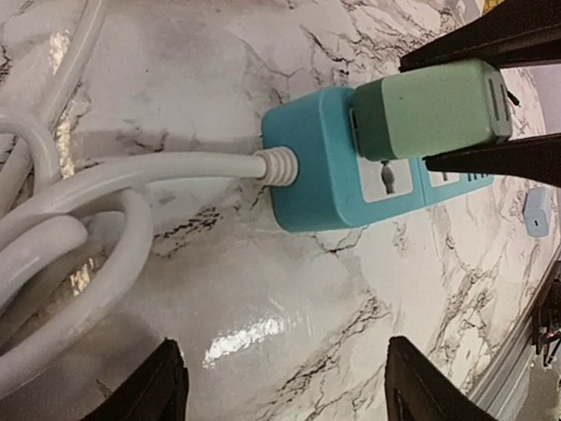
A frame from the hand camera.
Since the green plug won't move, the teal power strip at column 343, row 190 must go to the right in the image to meet it.
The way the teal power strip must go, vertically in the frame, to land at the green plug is up.
